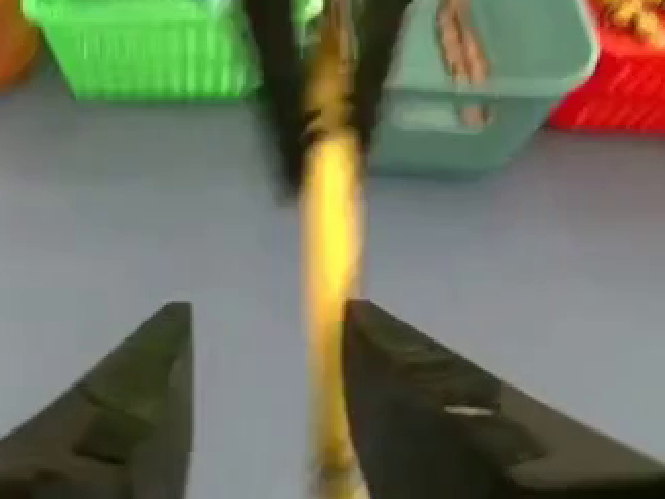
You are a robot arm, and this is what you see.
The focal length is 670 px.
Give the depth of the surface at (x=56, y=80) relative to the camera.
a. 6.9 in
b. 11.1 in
b. 11.1 in

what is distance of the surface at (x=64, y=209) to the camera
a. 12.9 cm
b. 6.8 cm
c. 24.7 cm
c. 24.7 cm

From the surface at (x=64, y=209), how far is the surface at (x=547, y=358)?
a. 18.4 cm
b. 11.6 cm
a. 18.4 cm

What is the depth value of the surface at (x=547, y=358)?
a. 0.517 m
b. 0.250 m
b. 0.250 m

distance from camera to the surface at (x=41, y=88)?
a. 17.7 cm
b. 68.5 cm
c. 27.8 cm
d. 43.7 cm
c. 27.8 cm

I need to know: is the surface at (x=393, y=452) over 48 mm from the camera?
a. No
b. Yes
b. Yes

